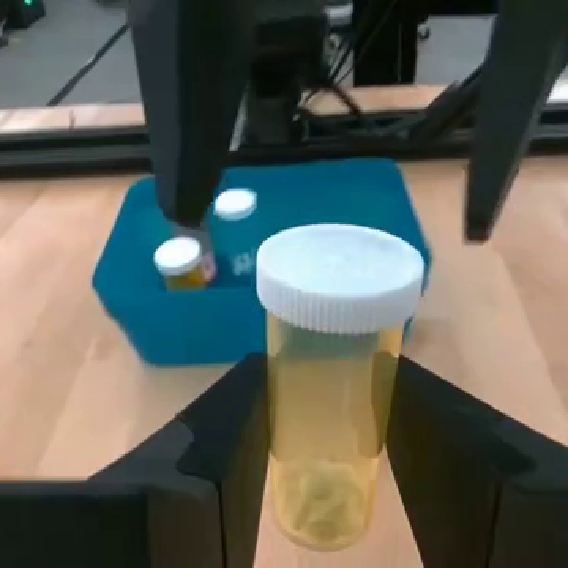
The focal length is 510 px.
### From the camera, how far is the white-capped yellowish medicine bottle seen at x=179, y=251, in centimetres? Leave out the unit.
30

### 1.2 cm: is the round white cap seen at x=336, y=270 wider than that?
Yes.

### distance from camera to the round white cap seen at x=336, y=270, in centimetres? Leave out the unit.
8

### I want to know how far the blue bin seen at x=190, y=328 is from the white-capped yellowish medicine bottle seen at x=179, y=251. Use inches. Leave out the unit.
2

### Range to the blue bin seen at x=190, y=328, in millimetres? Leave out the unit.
288

